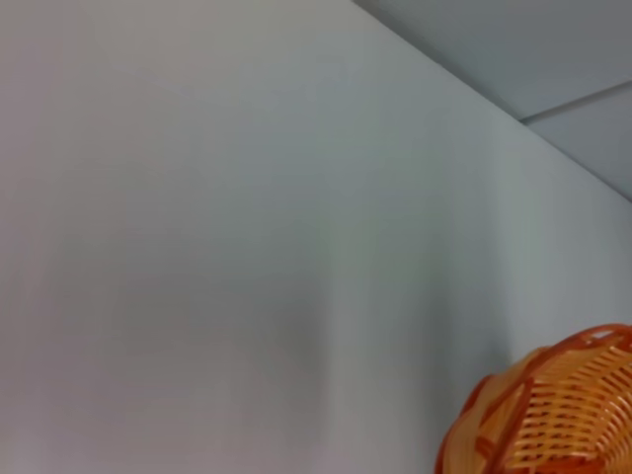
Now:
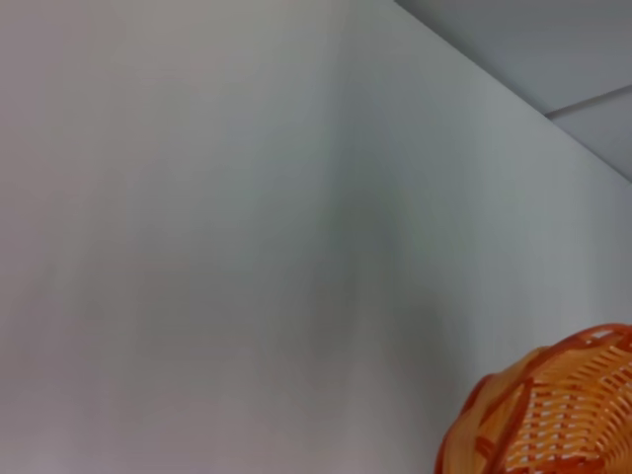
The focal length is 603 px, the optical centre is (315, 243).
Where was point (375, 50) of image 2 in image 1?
[351, 62]
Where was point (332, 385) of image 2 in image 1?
[313, 397]
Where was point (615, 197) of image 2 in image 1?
[594, 201]
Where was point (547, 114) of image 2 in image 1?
[522, 119]
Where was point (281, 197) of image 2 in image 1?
[259, 211]
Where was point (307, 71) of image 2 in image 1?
[283, 85]
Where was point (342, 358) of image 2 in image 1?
[322, 370]
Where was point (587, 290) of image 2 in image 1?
[567, 294]
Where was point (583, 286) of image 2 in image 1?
[563, 290]
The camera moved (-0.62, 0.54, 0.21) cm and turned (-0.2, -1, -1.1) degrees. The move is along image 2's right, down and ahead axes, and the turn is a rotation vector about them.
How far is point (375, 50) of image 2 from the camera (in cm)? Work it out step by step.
Same point in image 1: (351, 62)
Lens distortion: small
Corrected for the turn = (351, 62) rotated by (0.2, 1, 1.1) degrees = (365, 60)
Disparity in x = 365 − 375 = -10 px
Pixels from centre = 365 − 315 = 50 px
Depth = (focal length × move right − pixels from centre × move ahead) ÷ disparity = (603 × (-0.62) − 50 × 0.21) ÷ (-10) = (-373.86 − 10.5) ÷ (-10) = -384.36 ÷ (-10) = 38.4 cm
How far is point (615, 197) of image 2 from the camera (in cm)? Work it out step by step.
Same point in image 1: (594, 201)
Lens distortion: small
Corrected for the turn = (594, 201) rotated by (0.2, 1, 1.1) degrees = (608, 204)
Disparity in x = 608 − 615 = -7 px, too small to triangulate
Depth by eye ≈ 57.3 cm
